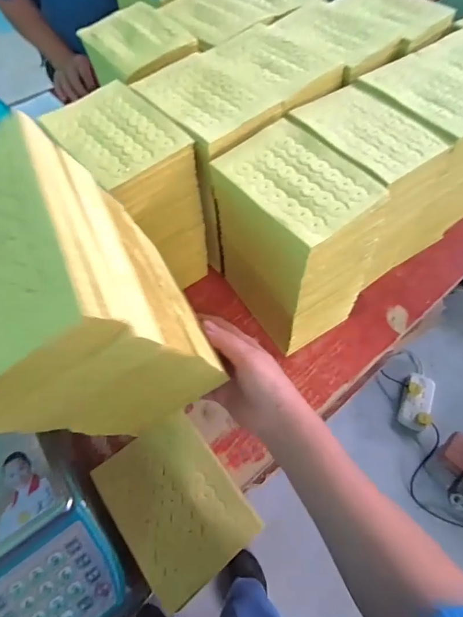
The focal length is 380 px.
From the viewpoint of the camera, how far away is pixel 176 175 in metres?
0.434

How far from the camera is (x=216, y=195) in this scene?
1.513 feet

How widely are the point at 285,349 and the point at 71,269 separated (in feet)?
1.216

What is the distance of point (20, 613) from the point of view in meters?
0.343

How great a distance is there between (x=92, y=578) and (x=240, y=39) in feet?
2.214

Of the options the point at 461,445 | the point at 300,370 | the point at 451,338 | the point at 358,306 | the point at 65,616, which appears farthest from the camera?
the point at 451,338

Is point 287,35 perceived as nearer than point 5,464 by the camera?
No

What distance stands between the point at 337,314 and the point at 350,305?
0.022 meters

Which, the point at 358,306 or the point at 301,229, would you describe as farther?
the point at 358,306

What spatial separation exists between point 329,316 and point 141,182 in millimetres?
301

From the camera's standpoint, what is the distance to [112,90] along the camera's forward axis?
466mm

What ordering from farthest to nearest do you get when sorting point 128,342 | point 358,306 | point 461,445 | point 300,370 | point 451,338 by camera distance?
point 451,338 → point 461,445 → point 358,306 → point 300,370 → point 128,342

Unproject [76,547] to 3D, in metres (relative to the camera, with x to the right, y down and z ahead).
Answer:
(-0.147, 0.226, 0.363)

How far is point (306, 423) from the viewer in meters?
0.356

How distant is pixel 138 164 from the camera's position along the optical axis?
1.314 feet

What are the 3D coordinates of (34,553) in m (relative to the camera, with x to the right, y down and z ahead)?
(-0.181, 0.225, 0.351)

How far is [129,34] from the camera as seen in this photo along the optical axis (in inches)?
21.19

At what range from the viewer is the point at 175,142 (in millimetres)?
417

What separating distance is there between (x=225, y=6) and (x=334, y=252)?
18.53 inches

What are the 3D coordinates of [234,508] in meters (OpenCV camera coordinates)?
(0.004, 0.215, 0.411)

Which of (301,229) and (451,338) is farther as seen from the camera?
(451,338)

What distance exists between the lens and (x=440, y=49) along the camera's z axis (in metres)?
0.527

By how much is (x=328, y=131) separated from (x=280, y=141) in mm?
58
